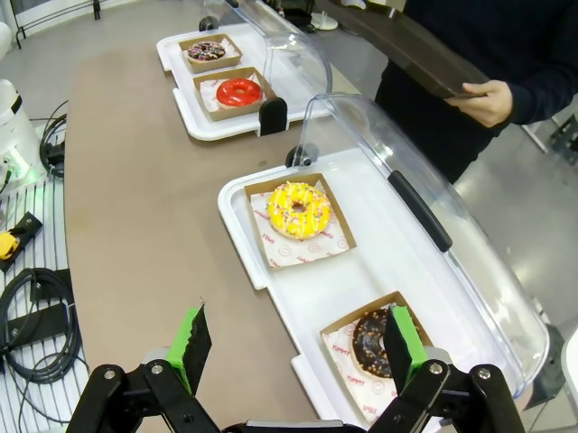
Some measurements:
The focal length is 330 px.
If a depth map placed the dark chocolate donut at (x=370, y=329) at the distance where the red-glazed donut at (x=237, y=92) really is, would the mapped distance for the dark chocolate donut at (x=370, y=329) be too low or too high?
too high
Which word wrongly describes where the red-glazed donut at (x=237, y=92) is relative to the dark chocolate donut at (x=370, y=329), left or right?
right
